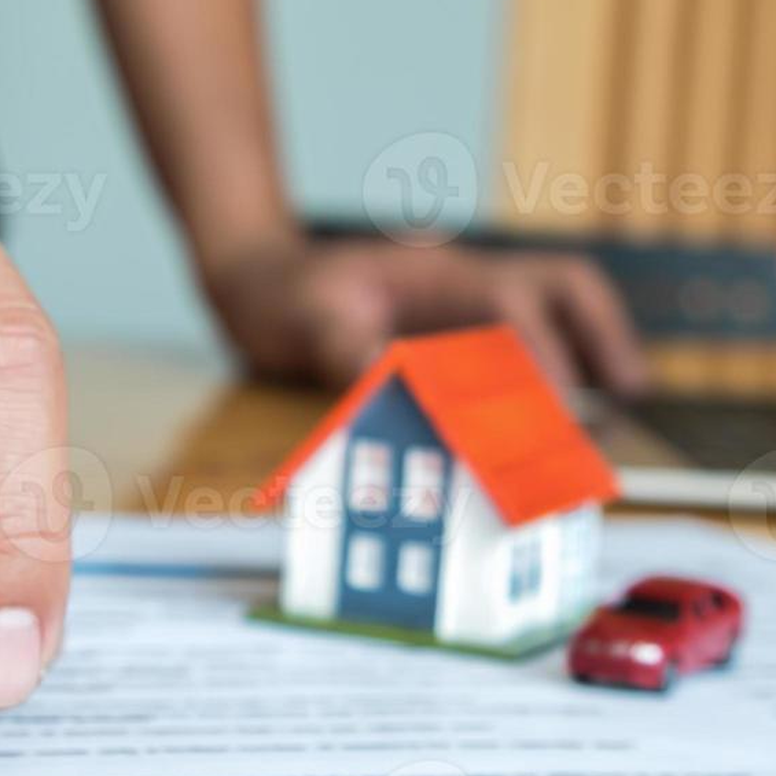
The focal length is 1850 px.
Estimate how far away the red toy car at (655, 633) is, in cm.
46.9
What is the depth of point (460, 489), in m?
0.521
